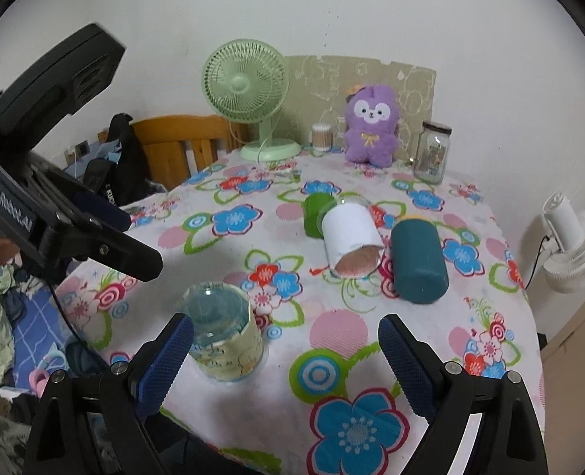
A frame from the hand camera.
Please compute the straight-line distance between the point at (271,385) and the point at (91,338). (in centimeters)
23.0cm
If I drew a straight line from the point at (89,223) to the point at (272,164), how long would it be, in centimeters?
54.4cm
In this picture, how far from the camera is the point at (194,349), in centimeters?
15.1cm
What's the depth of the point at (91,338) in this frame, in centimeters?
20.6cm
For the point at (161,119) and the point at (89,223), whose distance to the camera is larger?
the point at (161,119)
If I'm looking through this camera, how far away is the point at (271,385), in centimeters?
18.6cm
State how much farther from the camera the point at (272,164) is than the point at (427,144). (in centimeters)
12.6cm
